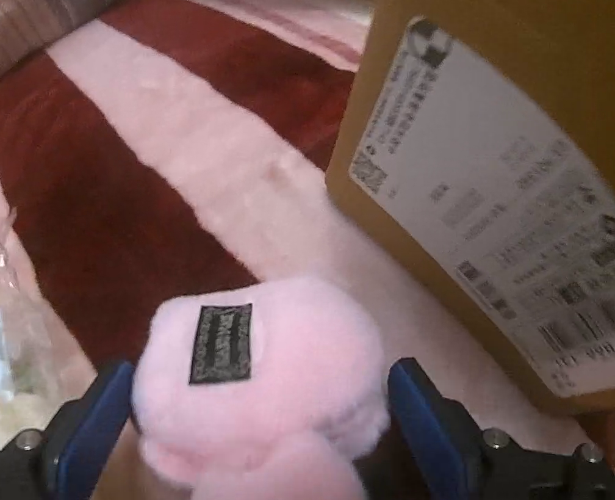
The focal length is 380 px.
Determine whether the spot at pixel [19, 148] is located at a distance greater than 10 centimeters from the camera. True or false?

True.

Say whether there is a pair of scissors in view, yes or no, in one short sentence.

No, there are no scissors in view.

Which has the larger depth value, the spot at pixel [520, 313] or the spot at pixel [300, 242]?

The spot at pixel [300, 242].

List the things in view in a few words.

Pink plush item, labelled cardboard box, striped blanket, clear plastic, gripper fingers.

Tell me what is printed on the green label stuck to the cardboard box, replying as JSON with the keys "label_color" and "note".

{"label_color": "white", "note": "The label on the box is white, not green, and its print is too blurry to read reliably."}

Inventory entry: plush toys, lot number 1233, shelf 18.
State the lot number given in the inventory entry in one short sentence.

The lot number is 1233.

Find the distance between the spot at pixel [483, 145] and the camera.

9.1 centimeters.

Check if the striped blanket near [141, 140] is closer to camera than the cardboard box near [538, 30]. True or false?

False.

